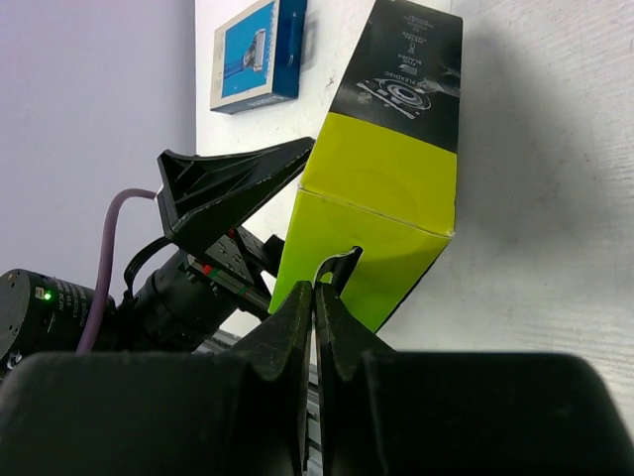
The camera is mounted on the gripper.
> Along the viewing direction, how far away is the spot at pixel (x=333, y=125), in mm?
Around 141 mm.
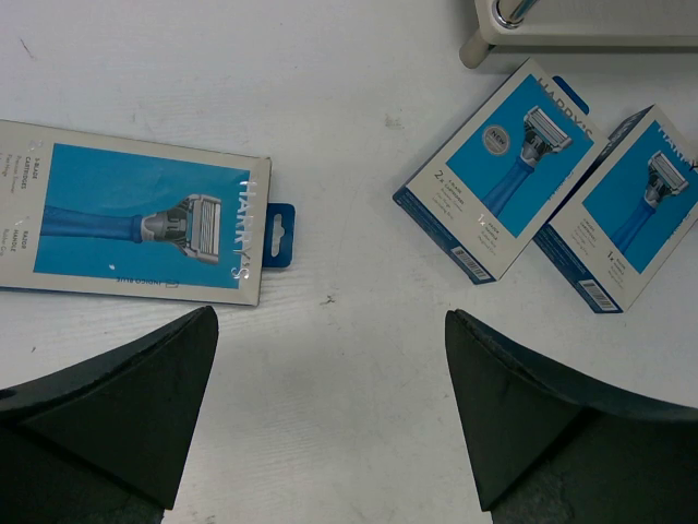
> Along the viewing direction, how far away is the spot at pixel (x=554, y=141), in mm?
Around 390 mm.
